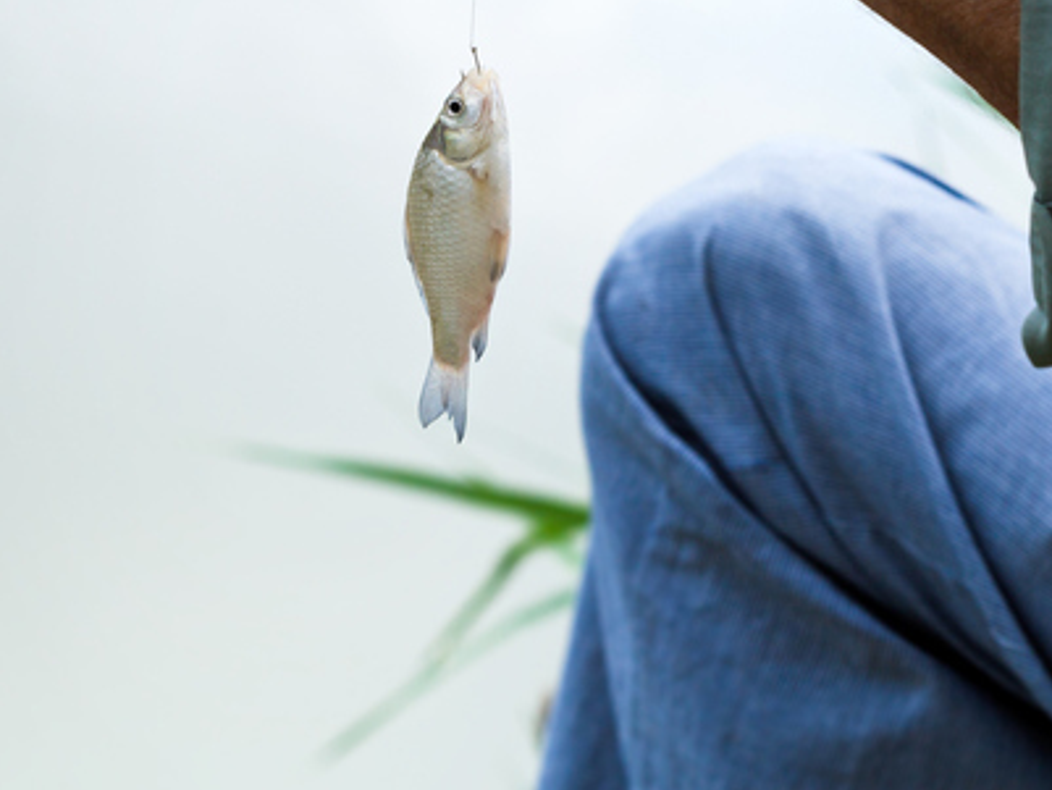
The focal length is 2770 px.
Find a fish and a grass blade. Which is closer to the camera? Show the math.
Fish: at (460, 234), depth ≈ 71.1 cm
Grass blade: at (436, 486), depth ≈ 105.6 cm
Comparison: 71.1 < 105.6
Closer: fish
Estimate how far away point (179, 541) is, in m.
1.254
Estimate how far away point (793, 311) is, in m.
0.809
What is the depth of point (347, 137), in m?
1.442
